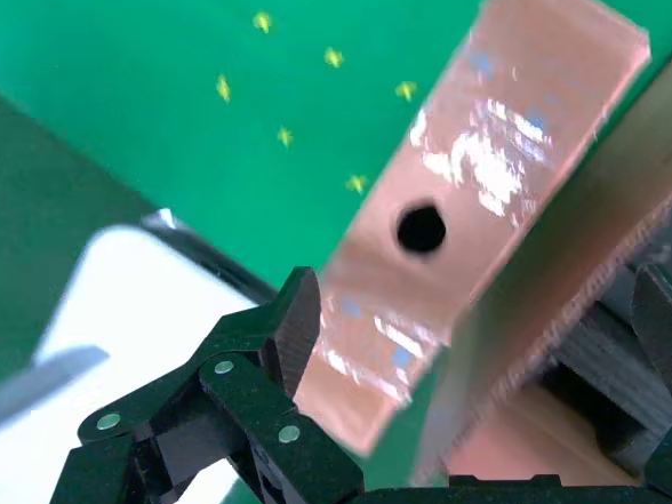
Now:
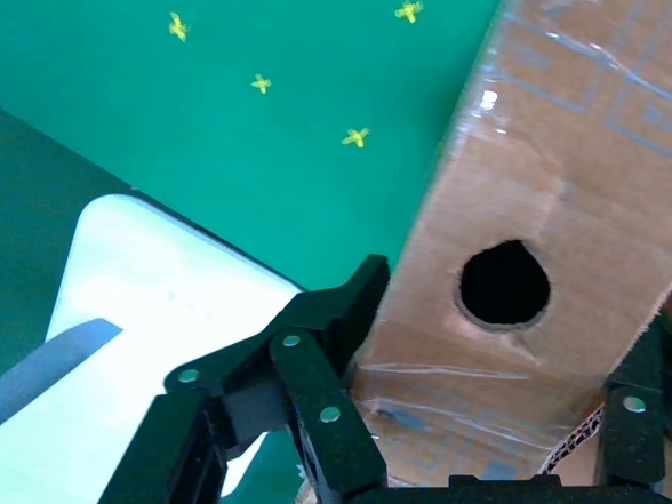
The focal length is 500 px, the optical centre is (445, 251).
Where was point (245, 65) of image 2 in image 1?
[274, 122]
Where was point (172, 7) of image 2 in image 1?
[221, 72]
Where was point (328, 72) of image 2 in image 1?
[339, 132]
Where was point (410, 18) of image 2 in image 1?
[407, 97]
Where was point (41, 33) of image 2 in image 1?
[110, 82]
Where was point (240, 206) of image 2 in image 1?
[252, 233]
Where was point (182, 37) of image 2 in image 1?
[225, 96]
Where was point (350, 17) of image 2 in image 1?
[361, 92]
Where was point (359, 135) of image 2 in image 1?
[358, 181]
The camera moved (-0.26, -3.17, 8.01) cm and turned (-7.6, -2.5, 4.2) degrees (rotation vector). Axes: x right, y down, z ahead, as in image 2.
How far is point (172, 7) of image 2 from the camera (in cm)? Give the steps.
Match in image 1: (221, 72)
Lens distortion: small
Corrected for the turn = (221, 72) rotated by (7.6, 2.5, -4.2) degrees = (220, 15)
Parallax in x = 220 - 172 = 48 px
Pixels from centre = 220 - 445 = -225 px
Depth = (focal length · move right - pixels from centre · move ahead) / parallax = (500 · (-0.26) - (-225) · 8.01) / 48 = (-130 - (-1802.25)) / 48 = 1672.25 / 48 = 34.8 cm
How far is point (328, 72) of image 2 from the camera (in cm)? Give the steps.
Match in image 1: (339, 132)
Lens distortion: small
Corrected for the turn = (339, 132) rotated by (7.6, 2.5, -4.2) degrees = (347, 68)
Parallax in x = 347 - 328 = 19 px
Pixels from centre = 347 - 445 = -98 px
Depth = (focal length · move right - pixels from centre · move ahead) / parallax = (500 · (-0.26) - (-98) · 8.01) / 19 = (-130 - (-784.98)) / 19 = 654.98 / 19 = 34.5 cm
